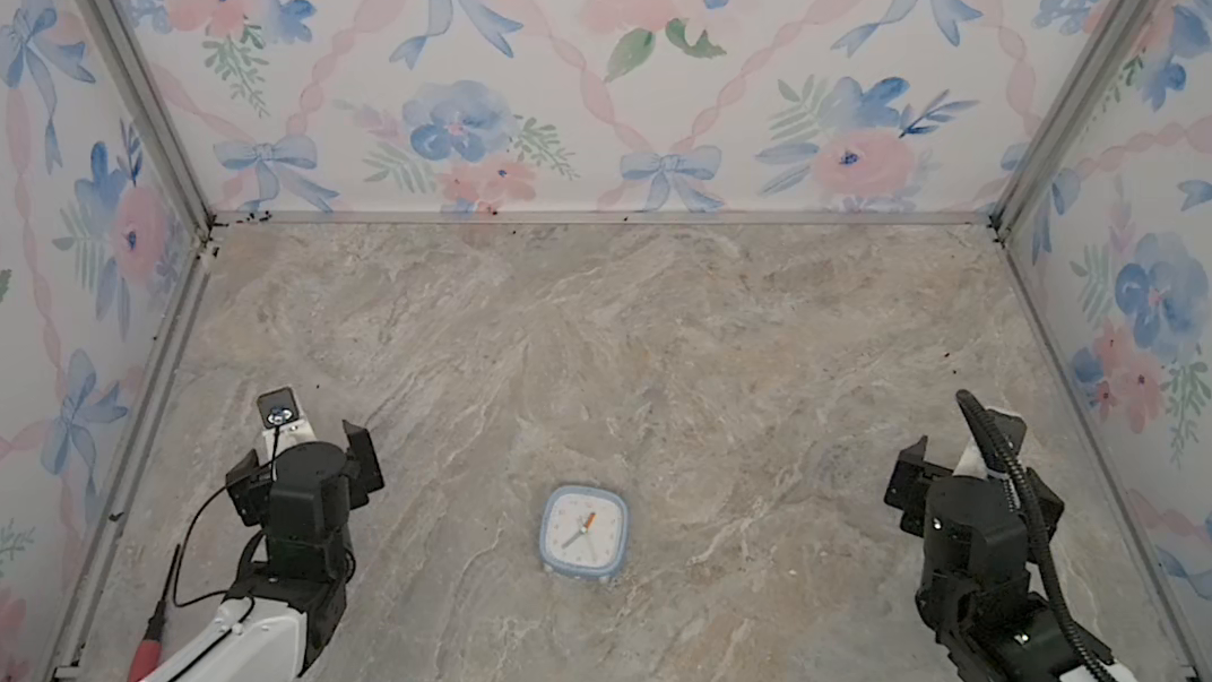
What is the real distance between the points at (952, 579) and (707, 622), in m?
0.294
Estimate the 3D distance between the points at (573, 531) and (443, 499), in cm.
15.9
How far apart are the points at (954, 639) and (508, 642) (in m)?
0.424
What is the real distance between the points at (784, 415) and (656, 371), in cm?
16.5
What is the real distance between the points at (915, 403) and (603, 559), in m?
0.449
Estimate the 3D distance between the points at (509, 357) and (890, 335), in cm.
50.1
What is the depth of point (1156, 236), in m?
0.974
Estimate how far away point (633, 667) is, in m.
0.845
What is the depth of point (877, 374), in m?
1.070
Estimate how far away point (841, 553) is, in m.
0.922
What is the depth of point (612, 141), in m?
1.176
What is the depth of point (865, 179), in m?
1.225
